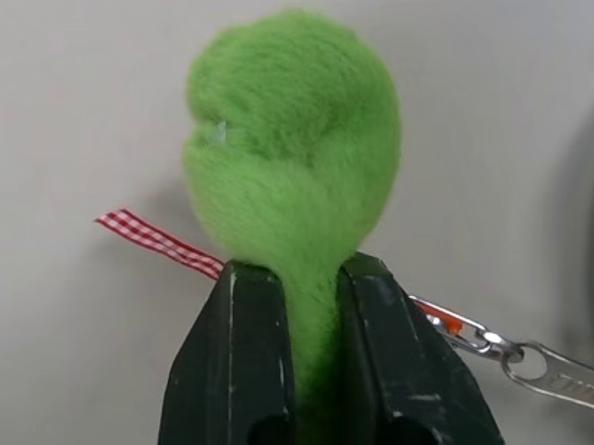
Q1. How much distance separates the camera from point column 310, row 140, in inches?
A1. ~3.5 inches

Q2. Give a pixel on a fuzzy green ball charm, and its distance along the optical axis in inches.
A2. column 292, row 143, 3.5 inches

Q3. Checking: how far is point column 343, row 266 from my camera right now, in inches?
A3. ~3.3 inches

